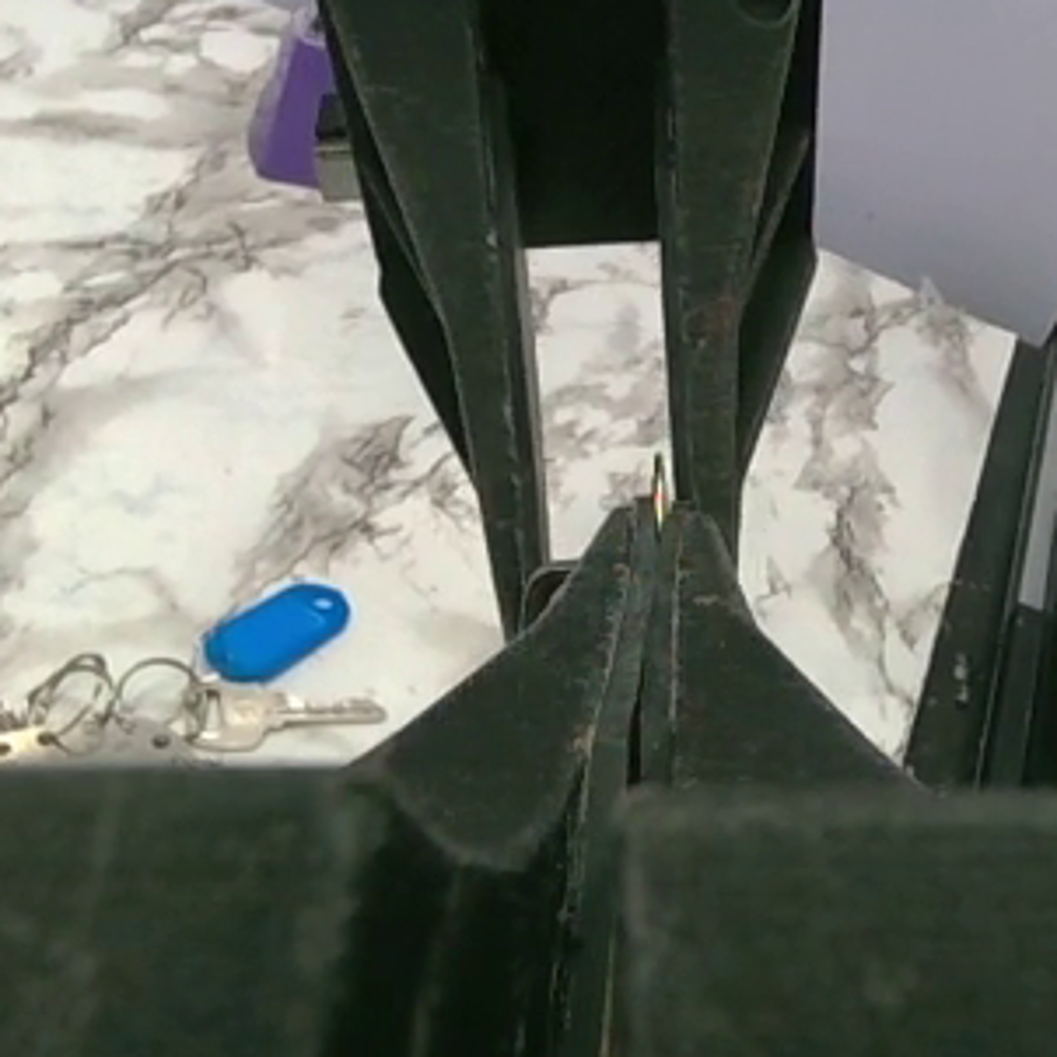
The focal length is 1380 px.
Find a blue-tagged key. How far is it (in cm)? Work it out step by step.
Location: (278, 631)
Opposite edges: (212, 667), (343, 601)
Span in the image = sqrt((343 - 212)^2 + (667 - 601)^2) = 147 px
Actual span: about 4.4 cm
Depth = focal length * actual span / span in the image = 1380 * 4.4 / 147 = 41.3 cm
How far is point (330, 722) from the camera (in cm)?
37.5
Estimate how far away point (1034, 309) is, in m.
0.786
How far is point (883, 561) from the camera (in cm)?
52.3
